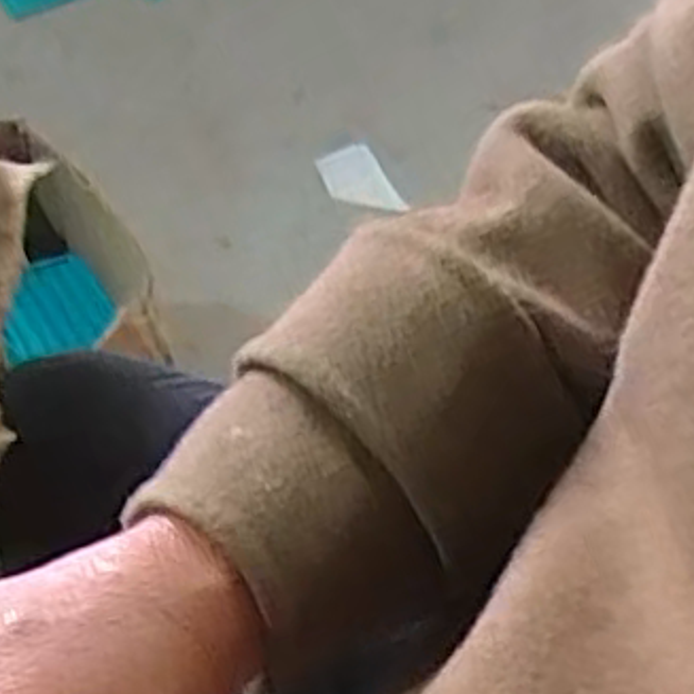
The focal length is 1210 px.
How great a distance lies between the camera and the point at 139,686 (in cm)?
23.2

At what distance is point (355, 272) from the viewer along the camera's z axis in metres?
0.302

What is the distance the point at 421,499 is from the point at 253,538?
0.042 meters

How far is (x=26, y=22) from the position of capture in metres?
1.633

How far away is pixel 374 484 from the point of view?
10.69 inches

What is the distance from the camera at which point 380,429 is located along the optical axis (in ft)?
0.906

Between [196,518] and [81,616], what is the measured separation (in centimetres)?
3.4

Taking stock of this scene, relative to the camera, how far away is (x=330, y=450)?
0.890 feet

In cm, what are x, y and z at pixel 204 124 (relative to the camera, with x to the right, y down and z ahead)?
(-16.7, -25.7, 144.4)

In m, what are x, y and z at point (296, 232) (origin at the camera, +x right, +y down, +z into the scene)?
(-0.063, -0.137, 1.502)

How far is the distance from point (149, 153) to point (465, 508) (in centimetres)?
116.1

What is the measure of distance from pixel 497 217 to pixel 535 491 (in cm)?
7.7

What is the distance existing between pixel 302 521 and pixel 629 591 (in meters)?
0.071

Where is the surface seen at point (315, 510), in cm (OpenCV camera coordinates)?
(-0.7, 3.6, 26.5)

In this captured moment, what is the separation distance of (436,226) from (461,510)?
90 millimetres

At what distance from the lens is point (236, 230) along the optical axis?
4.771 feet

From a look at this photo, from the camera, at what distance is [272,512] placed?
261 millimetres

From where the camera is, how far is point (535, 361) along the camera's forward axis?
0.292m
